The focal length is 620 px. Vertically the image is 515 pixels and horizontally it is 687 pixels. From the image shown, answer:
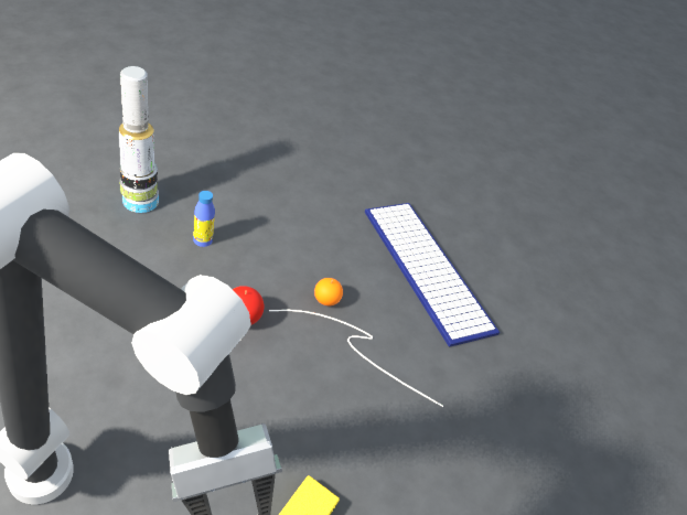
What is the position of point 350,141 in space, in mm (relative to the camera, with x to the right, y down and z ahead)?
(18, -338, 1811)

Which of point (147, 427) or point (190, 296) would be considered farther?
point (147, 427)

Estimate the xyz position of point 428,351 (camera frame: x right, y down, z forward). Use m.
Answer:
(0.179, 0.199, 1.336)

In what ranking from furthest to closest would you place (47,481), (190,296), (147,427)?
(147,427) > (47,481) > (190,296)

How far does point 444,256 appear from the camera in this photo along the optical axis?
153.2 cm

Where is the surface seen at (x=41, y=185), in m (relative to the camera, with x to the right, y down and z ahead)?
(-0.262, -0.062, 0.517)

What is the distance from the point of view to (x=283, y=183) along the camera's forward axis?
1.620m

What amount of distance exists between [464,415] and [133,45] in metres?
1.519

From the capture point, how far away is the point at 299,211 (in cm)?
155.7

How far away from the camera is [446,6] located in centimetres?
262.3

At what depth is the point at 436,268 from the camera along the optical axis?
4.893ft

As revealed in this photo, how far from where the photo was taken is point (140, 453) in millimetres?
1043

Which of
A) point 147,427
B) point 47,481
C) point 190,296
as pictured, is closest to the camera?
point 190,296

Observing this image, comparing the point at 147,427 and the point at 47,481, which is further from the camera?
the point at 147,427

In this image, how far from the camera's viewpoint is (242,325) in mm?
583

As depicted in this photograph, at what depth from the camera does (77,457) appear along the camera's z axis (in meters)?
1.014

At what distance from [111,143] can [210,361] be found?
1218mm

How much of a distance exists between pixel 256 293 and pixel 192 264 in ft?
0.673

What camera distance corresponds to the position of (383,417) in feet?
3.937

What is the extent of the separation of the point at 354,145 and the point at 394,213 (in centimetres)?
31.0

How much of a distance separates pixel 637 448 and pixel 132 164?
119.9 cm

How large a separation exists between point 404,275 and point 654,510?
66.4cm
